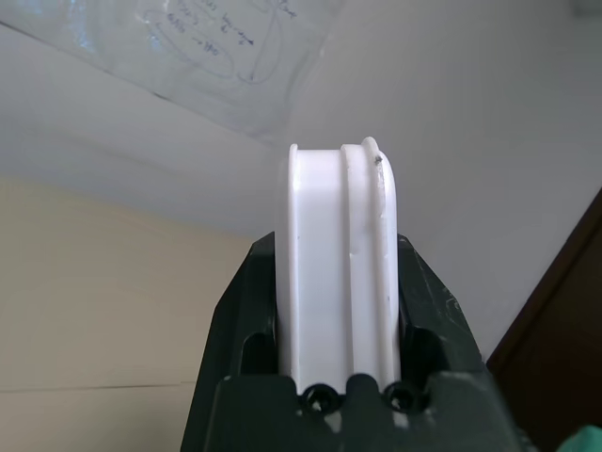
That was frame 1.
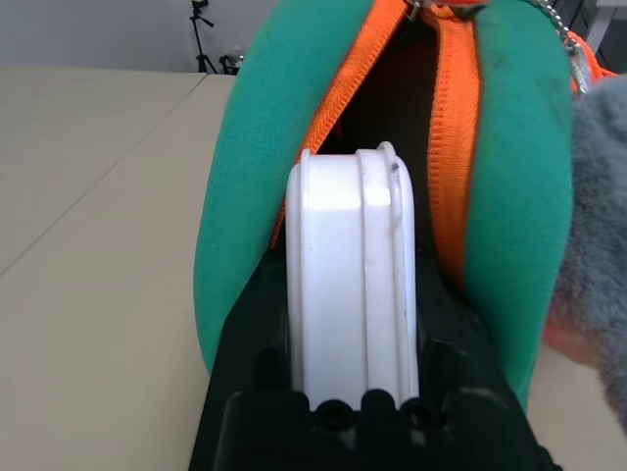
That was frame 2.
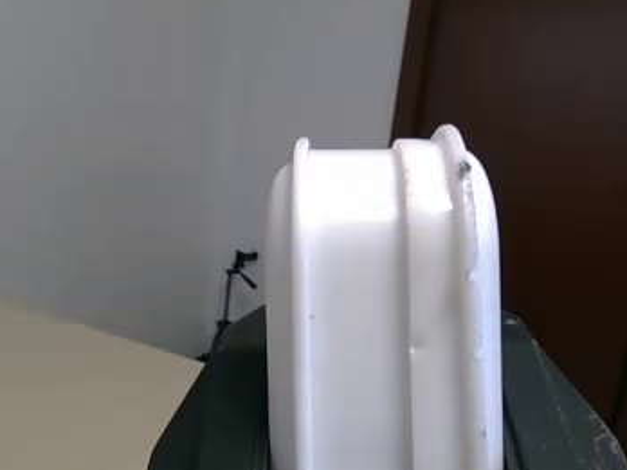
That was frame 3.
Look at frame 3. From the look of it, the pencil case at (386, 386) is 8.2 cm from the camera.
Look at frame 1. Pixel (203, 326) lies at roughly 60.7 cm from the camera.
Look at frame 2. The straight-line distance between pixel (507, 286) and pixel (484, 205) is 2.0 cm.
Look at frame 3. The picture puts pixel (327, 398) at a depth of 8.2 cm.
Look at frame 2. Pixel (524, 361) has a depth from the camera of 9.1 cm.
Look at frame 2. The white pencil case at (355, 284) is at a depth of 8.3 cm.
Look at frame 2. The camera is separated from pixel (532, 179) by 8.3 cm.
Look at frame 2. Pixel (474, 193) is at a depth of 8.9 cm.
